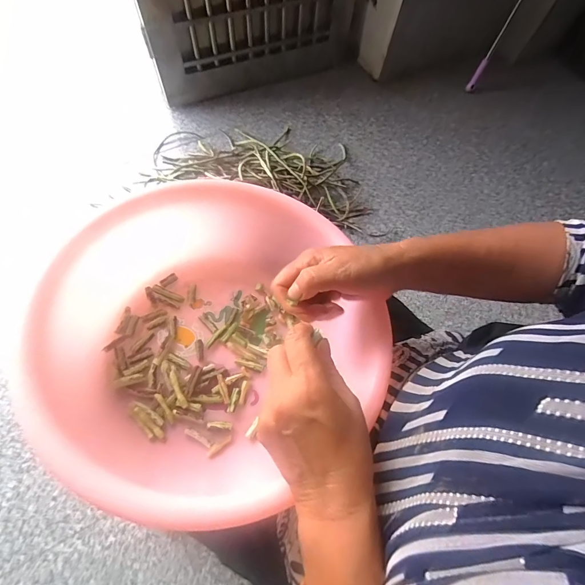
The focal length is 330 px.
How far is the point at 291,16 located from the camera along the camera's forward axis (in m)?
0.97

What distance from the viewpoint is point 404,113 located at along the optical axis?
3.708 ft

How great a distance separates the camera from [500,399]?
0.619ft

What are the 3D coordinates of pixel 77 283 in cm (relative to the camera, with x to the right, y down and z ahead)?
(-22.2, -1.0, 34.5)

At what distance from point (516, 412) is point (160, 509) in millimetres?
230

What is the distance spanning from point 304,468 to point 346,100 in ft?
3.95

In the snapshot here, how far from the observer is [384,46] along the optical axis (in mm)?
1098

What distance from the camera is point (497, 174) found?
41.14 inches

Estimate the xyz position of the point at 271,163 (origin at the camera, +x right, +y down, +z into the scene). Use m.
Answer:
(-0.055, -0.342, 0.884)

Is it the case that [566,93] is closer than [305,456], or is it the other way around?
[305,456]

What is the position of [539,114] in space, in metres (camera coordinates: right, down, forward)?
(0.869, -0.627, 1.175)

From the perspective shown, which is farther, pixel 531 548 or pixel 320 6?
pixel 320 6

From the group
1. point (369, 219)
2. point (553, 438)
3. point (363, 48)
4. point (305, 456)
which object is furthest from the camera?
point (363, 48)

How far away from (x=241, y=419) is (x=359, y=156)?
90.0 centimetres

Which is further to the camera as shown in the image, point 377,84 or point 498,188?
point 377,84

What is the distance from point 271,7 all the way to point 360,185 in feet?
1.80

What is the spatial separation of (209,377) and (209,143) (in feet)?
2.73

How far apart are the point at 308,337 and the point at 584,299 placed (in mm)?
262

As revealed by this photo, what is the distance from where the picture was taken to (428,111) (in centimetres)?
115.3

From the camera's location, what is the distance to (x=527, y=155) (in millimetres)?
1093

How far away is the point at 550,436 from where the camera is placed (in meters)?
0.16

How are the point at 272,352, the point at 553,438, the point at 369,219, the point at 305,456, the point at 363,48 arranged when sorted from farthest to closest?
the point at 363,48 > the point at 369,219 > the point at 272,352 > the point at 305,456 > the point at 553,438

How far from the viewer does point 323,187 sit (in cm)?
90.8
